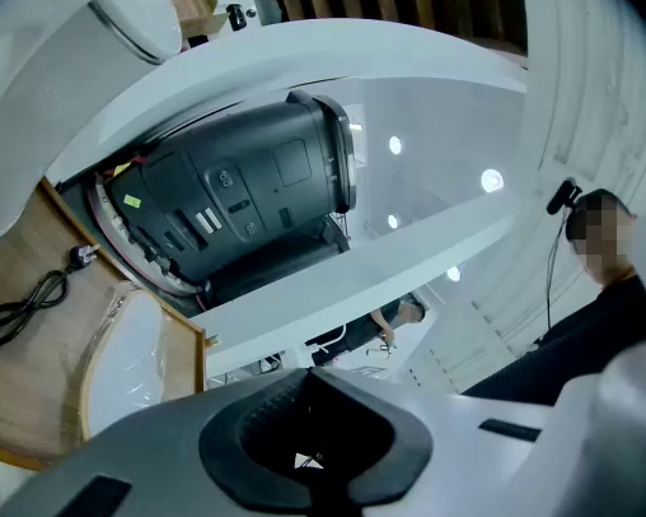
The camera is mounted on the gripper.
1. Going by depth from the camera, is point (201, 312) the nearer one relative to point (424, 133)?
Yes
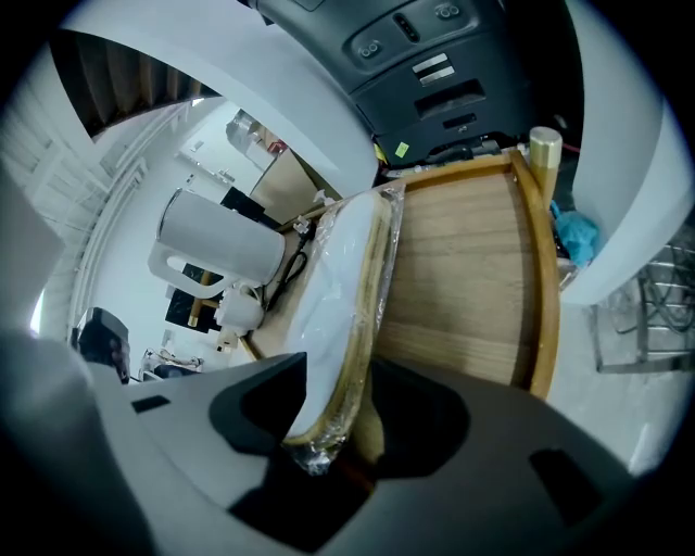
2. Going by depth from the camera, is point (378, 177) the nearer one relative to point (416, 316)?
No
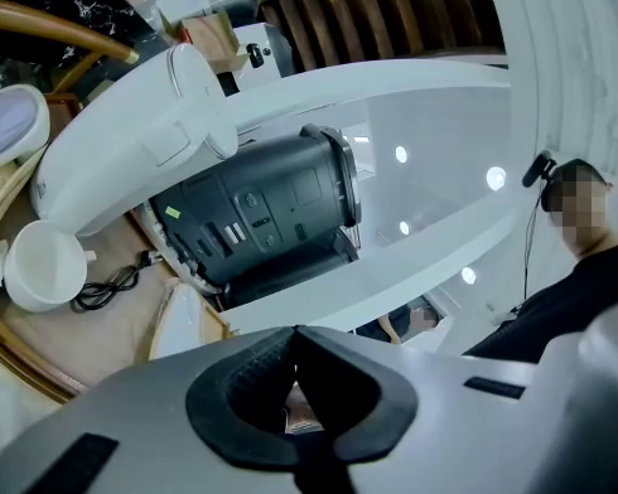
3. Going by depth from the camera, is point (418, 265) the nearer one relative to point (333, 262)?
Yes
